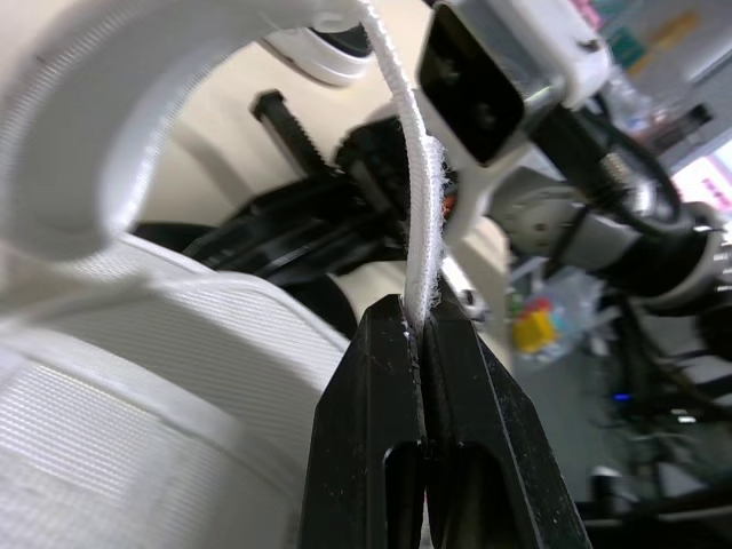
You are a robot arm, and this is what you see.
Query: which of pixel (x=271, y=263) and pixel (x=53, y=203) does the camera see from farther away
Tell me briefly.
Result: I'd go with pixel (x=271, y=263).
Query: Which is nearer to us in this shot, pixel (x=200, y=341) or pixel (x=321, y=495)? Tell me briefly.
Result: Pixel (x=321, y=495) is nearer the lens.
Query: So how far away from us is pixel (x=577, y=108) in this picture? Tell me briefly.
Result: About 124 mm from the camera.
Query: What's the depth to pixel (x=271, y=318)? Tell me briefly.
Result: Depth: 123 mm.
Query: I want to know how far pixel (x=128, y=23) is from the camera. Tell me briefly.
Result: That's 64 mm.
